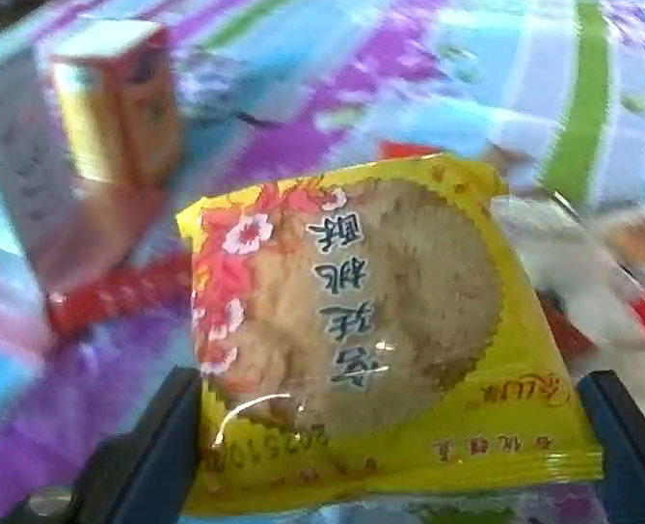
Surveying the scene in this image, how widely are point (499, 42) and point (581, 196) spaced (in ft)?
0.958

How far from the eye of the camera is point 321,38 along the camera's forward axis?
69.0 cm

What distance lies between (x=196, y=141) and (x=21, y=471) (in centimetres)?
34.4

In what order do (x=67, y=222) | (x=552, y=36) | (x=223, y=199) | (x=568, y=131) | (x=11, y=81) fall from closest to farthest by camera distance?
(x=223, y=199) < (x=11, y=81) < (x=67, y=222) < (x=568, y=131) < (x=552, y=36)

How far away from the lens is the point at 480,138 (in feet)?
1.625

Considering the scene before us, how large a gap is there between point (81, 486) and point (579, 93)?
1.895 feet

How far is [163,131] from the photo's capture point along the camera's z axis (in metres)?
0.479

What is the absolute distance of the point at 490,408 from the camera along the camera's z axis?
0.099 m

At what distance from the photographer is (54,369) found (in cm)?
34.8

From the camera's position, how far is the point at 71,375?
34.4cm

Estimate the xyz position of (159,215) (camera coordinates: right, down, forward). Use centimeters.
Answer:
(-12.6, -3.5, 44.5)

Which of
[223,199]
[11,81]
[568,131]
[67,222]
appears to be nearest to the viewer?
[223,199]

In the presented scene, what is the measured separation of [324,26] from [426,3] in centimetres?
15.0

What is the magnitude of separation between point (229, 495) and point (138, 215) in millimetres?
369

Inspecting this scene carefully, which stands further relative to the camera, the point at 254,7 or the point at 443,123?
the point at 254,7

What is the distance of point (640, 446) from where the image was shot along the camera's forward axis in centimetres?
8.2

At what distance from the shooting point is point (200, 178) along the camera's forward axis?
1.613 ft

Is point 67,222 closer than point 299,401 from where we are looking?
No

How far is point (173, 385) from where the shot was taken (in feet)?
0.349

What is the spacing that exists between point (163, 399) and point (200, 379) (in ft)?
0.037

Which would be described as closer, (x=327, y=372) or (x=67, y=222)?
(x=327, y=372)

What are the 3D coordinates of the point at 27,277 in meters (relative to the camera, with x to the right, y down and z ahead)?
(-0.204, 0.012, 0.372)

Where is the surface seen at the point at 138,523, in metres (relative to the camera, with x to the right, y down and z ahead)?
(-0.028, 0.039, 0.080)
